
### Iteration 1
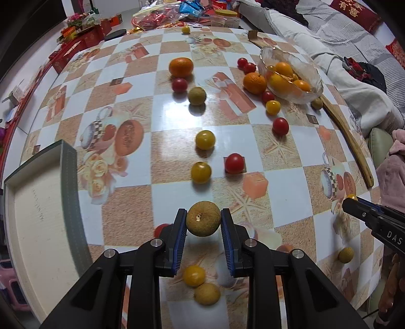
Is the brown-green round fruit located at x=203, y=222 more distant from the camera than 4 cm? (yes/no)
Yes
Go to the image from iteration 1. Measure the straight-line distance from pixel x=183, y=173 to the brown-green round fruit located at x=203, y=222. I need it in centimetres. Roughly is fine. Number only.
7
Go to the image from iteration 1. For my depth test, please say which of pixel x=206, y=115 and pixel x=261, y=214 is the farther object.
pixel x=206, y=115

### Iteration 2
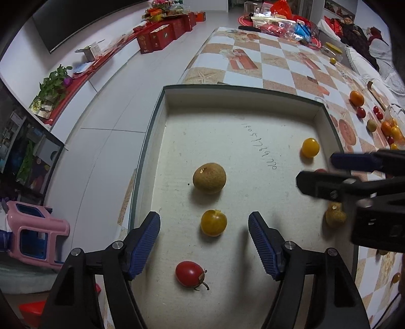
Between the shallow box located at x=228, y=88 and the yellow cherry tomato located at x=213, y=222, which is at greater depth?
shallow box
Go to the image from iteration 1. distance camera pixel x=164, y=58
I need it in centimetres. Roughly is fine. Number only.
23

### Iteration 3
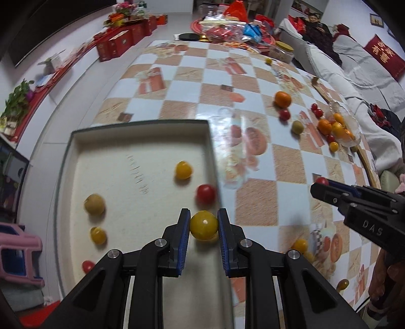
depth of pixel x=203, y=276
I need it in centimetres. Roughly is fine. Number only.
15
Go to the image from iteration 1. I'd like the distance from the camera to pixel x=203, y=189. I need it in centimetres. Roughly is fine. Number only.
16

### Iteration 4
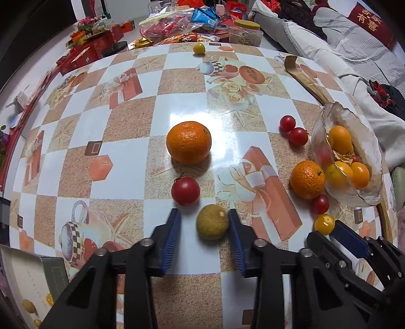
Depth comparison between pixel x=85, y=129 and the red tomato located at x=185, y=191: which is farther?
pixel x=85, y=129

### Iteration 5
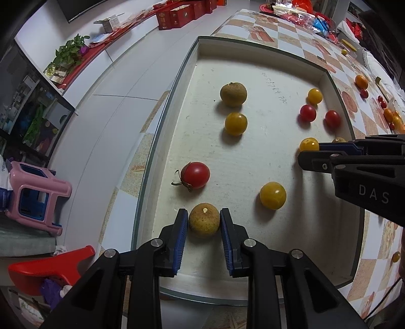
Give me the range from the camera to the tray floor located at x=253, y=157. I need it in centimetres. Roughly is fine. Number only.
14
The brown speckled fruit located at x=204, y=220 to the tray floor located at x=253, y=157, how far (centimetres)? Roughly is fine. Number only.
7
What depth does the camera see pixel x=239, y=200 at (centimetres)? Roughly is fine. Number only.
13
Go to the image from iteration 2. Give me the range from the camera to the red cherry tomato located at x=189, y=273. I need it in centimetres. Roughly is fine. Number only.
10
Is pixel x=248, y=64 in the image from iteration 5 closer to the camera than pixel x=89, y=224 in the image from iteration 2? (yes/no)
Yes

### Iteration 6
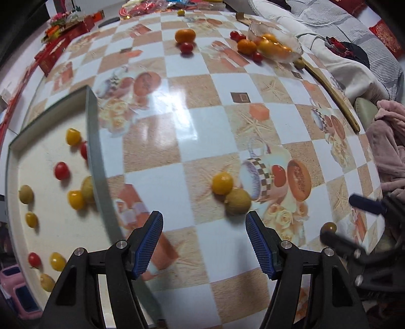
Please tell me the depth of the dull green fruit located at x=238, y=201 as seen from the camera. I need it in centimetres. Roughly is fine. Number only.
13
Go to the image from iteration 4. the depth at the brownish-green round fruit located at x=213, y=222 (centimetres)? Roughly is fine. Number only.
11
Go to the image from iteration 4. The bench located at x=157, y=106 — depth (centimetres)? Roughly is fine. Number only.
17
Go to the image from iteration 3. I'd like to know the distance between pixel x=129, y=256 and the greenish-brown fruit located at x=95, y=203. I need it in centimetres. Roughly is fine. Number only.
12
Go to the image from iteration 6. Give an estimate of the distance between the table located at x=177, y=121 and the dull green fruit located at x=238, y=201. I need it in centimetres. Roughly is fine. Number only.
11
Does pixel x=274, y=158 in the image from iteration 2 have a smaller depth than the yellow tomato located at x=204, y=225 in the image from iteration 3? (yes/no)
No
